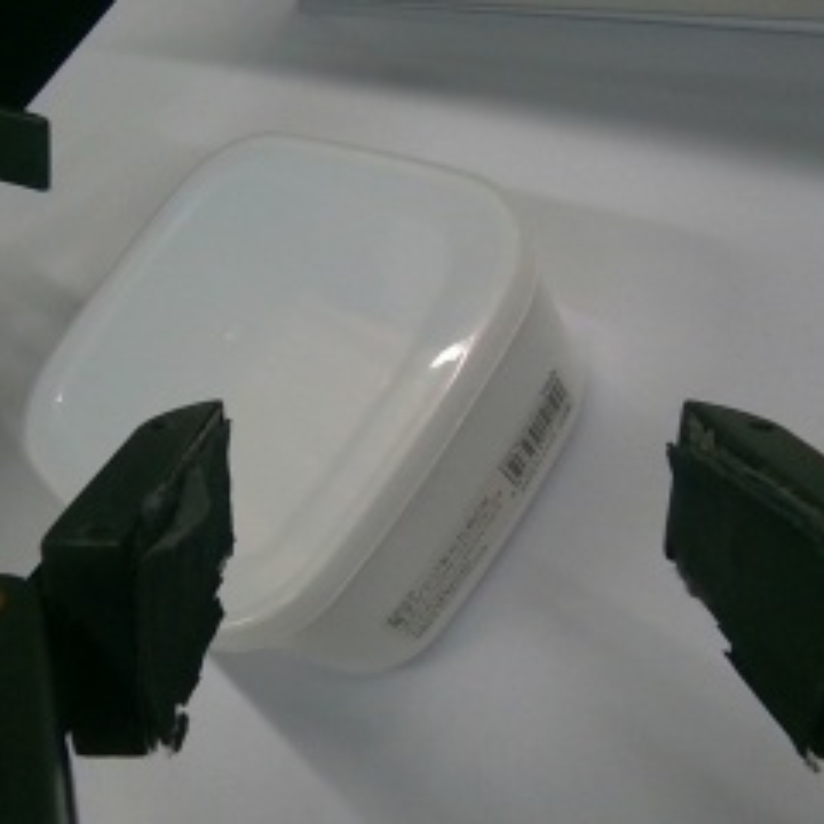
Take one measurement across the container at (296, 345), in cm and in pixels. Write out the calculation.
Actual size ≈ 13.4 cm
Edges: (131, 244), (511, 539)
Size in the image = sqrt((511 - 131)^2 + (539 - 244)^2) = 481 px
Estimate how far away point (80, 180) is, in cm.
39.9
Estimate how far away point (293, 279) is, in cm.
17.5
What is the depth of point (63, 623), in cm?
7.1
